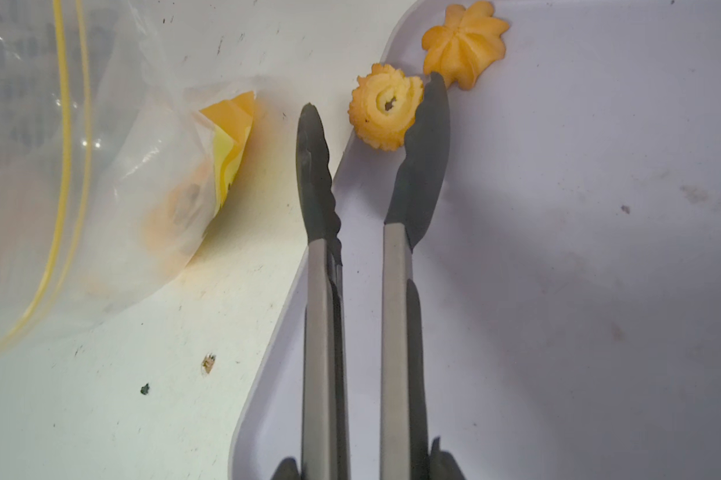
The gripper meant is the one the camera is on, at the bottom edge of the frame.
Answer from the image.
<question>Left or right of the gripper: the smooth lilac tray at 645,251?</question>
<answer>Right.</answer>
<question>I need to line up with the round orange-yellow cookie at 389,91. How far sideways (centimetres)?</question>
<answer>Right 2.7 cm.</answer>
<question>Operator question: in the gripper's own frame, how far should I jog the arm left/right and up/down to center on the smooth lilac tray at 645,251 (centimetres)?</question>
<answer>Right 11.2 cm / up 2.5 cm.</answer>
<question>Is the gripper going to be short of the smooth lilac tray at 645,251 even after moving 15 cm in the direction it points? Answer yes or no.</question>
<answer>No.</answer>
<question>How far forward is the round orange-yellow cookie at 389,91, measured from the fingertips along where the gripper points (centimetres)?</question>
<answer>14.2 cm.</answer>
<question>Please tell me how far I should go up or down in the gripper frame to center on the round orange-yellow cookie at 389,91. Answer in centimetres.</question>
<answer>Up 6.7 cm.</answer>
